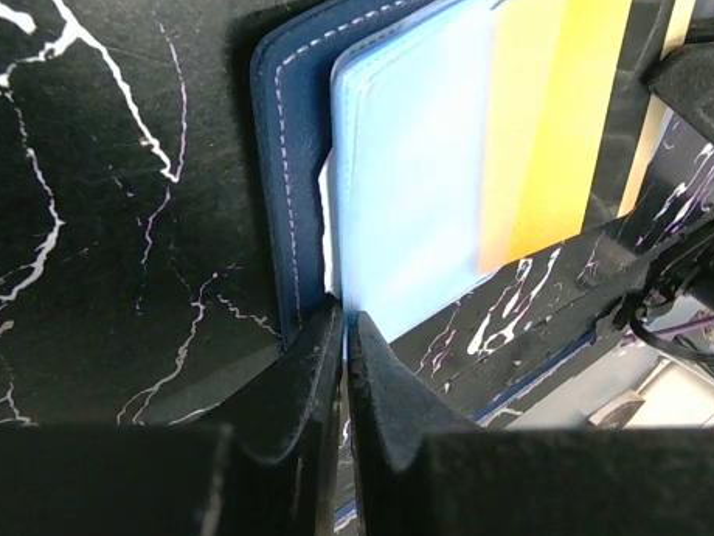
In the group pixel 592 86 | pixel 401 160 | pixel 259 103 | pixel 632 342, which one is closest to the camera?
pixel 259 103

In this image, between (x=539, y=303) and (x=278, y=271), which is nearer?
(x=278, y=271)

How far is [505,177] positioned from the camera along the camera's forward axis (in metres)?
0.142

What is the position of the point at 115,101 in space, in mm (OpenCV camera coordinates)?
(-32, -22, 80)

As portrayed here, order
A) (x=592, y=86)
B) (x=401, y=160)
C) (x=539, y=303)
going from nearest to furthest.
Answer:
(x=401, y=160), (x=592, y=86), (x=539, y=303)

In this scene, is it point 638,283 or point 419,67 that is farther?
point 638,283

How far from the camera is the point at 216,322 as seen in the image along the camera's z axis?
12.7cm

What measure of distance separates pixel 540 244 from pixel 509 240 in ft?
0.069

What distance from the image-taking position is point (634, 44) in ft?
0.442

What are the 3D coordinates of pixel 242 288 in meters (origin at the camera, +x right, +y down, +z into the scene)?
(-0.023, 0.004, 0.125)

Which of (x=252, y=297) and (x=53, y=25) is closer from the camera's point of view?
(x=53, y=25)

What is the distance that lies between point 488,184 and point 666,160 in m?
0.164

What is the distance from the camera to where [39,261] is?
8.9 cm

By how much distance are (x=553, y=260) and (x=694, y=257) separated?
9.60 inches

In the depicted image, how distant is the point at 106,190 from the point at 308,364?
0.139ft

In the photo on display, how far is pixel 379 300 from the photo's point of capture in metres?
0.146

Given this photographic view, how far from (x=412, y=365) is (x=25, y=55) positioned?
17.3 cm

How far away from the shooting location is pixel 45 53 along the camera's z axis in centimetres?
7.0

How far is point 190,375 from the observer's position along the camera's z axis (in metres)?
0.134

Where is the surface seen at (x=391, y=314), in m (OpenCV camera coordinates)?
(0.009, 0.012, 0.155)

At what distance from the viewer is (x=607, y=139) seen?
0.159 meters

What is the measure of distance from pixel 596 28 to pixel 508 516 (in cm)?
11.9

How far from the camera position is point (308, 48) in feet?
0.295
